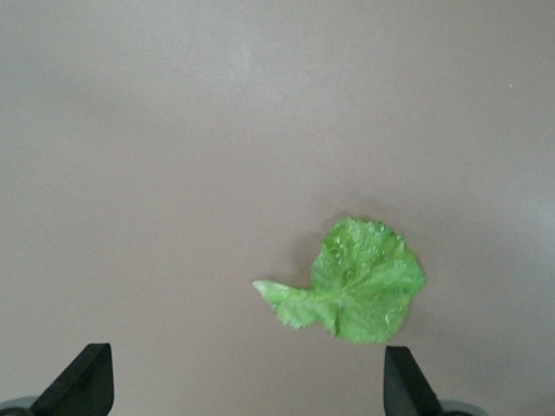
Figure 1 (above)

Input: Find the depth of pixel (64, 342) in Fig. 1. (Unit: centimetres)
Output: 54
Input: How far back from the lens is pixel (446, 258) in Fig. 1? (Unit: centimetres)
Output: 46
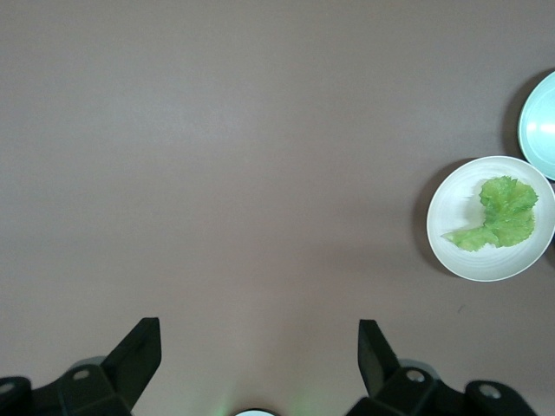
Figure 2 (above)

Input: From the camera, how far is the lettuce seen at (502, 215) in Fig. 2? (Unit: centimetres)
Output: 59
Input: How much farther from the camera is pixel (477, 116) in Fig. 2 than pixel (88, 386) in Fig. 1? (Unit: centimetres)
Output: 45
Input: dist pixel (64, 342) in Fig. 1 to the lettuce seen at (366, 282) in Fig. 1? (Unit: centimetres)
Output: 36
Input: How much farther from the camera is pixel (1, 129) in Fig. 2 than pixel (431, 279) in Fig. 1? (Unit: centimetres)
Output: 15
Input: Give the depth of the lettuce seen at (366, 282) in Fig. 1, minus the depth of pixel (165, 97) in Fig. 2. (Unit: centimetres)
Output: -14
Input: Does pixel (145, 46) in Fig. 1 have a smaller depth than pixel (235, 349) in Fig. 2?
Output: yes
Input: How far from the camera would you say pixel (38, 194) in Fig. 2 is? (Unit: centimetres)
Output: 63
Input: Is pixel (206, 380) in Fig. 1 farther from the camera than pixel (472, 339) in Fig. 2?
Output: no
